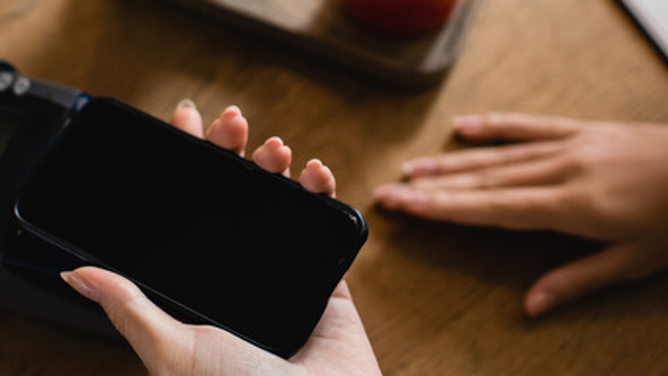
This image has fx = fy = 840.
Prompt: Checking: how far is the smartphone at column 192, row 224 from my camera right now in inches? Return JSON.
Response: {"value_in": 13.3}

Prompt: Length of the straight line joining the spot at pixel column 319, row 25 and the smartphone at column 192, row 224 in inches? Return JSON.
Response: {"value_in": 5.7}

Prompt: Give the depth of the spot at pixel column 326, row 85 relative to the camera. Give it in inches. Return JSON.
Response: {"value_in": 17.2}

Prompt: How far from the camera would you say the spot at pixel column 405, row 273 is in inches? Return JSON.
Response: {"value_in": 16.0}

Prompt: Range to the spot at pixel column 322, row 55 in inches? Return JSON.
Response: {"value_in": 17.2}

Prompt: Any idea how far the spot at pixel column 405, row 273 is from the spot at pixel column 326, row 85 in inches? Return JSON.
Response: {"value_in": 4.2}

